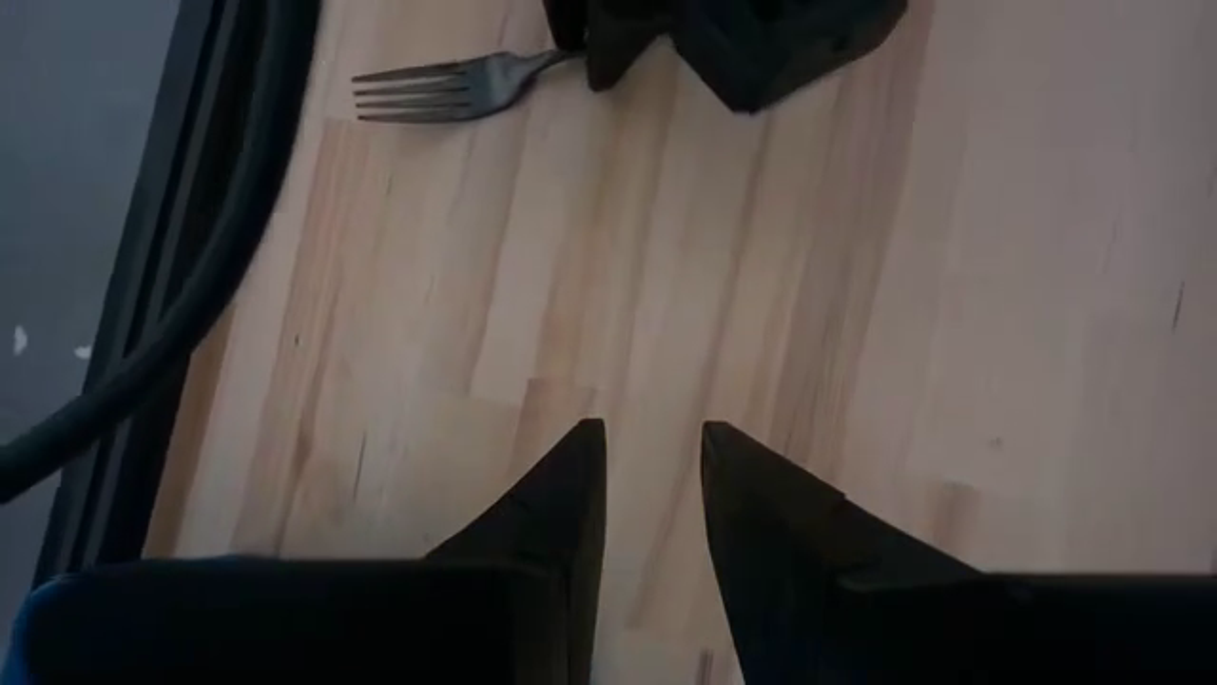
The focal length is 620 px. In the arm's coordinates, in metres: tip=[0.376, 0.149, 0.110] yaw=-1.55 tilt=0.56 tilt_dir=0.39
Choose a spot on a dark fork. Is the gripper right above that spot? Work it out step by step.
Dark fork: at (453, 92)
Going straight down, the gripper lands at: (714, 455)
Gap right in the image ≈ -0.101 m
Gap up in the image ≈ 0.148 m
Image right, in the arm's axes = (cos(yaw), sin(yaw)) = (cos(-1.55), sin(-1.55)) = (0.021, -1.000)
Image up, in the arm's axes = (-sin(yaw), cos(yaw)) = (1.000, 0.021)
Move = gap right × image right + gap up × image up = -0.101 × (0.021, -1.000) + 0.148 × (1.000, 0.021) = (0.146, 0.104) m
New position = tip + move = (0.376, 0.149) + (0.146, 0.104) = (0.522, 0.253) m
Distance to move = √(0.146² + 0.104²) = 0.179 m
Lined up (within 0.02 m)? 0.179 ≥ 0.02, so no
